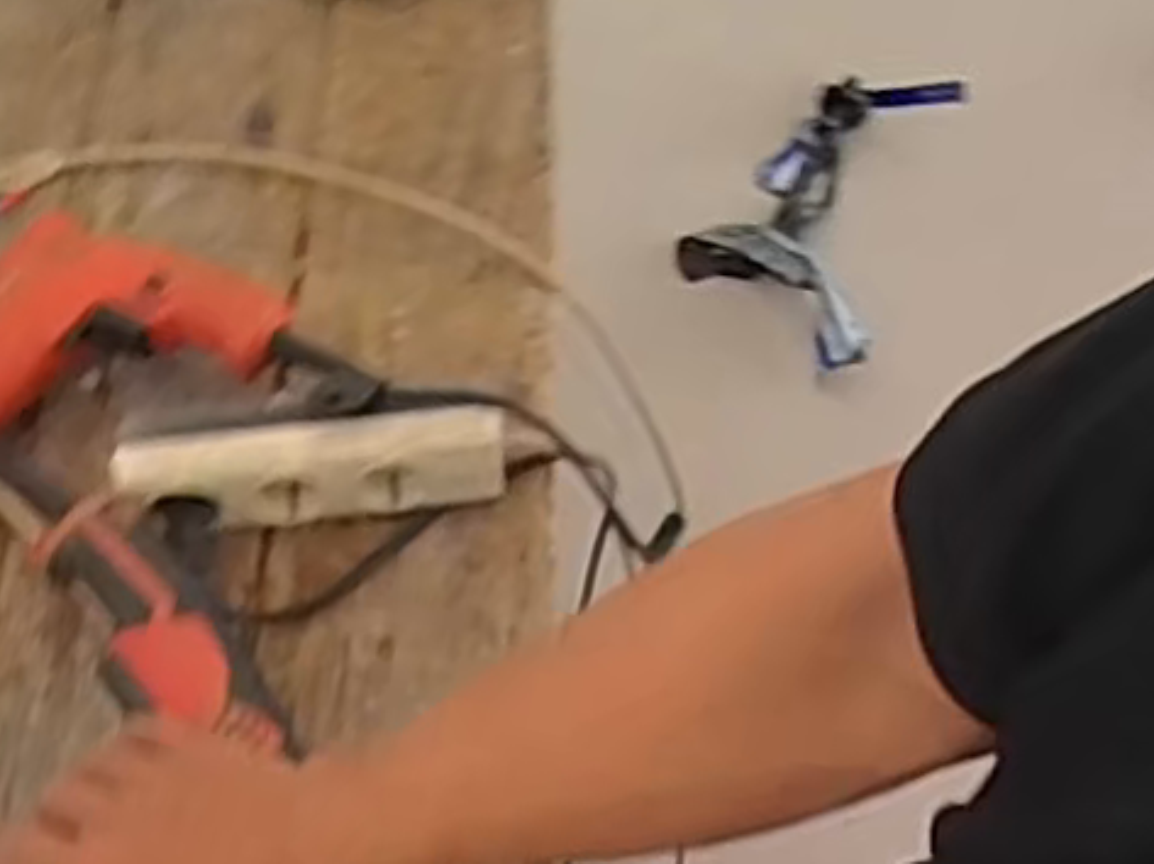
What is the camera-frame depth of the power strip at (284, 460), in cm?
77.5
